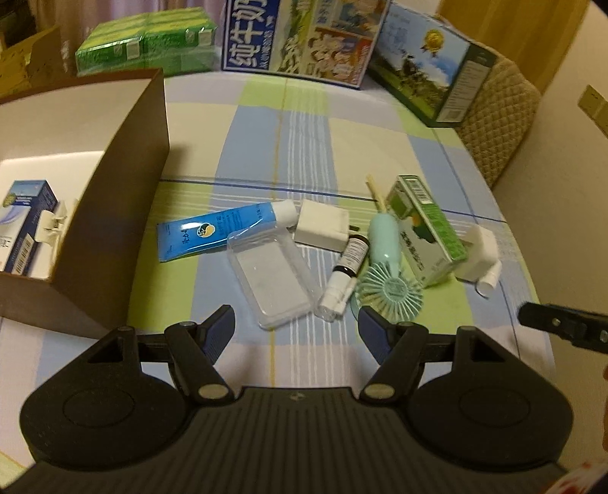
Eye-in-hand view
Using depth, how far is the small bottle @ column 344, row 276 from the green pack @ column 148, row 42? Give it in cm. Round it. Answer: 49 cm
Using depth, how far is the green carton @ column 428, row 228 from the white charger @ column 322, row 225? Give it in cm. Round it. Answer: 11 cm
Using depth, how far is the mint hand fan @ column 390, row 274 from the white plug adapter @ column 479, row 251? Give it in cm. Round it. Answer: 12 cm
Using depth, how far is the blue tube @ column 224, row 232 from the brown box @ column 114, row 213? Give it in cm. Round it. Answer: 11 cm
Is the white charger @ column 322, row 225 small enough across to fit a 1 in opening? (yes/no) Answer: no
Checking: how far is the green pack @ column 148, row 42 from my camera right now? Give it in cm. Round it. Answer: 35 cm
